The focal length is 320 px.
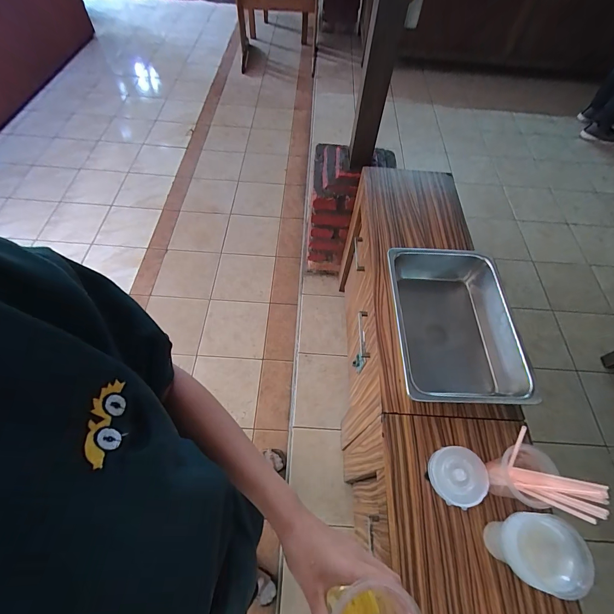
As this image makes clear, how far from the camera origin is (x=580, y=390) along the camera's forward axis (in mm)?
1286

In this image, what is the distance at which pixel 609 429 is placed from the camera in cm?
121.0

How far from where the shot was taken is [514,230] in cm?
165.0

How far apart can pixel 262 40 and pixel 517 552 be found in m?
2.570

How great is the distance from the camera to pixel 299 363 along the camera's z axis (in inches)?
51.20

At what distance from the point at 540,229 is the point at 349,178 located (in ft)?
4.179

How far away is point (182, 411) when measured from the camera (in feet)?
1.190

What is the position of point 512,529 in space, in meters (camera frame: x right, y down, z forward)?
(0.305, 0.331, 0.475)

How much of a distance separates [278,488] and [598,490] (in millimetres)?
459

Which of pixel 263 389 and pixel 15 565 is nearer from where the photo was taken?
pixel 15 565

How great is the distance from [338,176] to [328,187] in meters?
0.053

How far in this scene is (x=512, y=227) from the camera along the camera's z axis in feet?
5.457

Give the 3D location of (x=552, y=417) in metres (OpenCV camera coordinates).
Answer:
(0.938, 0.420, 1.217)

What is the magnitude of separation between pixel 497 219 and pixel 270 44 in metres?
1.750

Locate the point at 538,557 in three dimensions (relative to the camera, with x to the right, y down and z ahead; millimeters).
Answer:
(323, 350, 445)

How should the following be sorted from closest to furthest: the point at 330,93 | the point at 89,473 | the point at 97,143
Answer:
the point at 89,473 < the point at 97,143 < the point at 330,93

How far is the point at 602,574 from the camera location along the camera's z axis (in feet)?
3.287

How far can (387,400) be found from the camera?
665 mm

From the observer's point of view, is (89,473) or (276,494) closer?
(89,473)

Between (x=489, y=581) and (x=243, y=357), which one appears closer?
(x=489, y=581)

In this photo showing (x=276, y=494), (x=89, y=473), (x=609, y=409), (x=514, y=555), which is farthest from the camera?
(x=609, y=409)

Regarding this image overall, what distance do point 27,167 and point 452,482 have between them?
7.811ft

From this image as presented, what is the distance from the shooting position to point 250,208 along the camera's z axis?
1.716 meters
